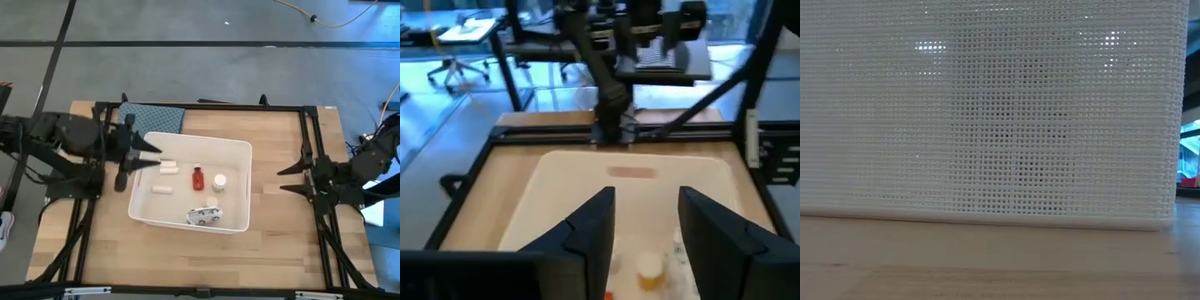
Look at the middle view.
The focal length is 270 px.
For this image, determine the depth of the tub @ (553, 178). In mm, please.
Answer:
474 millimetres.
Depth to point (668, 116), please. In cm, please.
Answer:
Maybe 85.1 centimetres.
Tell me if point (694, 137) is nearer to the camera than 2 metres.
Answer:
Yep.
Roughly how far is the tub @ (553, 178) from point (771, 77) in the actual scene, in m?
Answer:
Estimated: 2.862 metres.
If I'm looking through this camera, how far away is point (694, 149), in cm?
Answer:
Depth: 74.8 centimetres.
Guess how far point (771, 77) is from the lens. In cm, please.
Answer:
Around 257.6 centimetres.
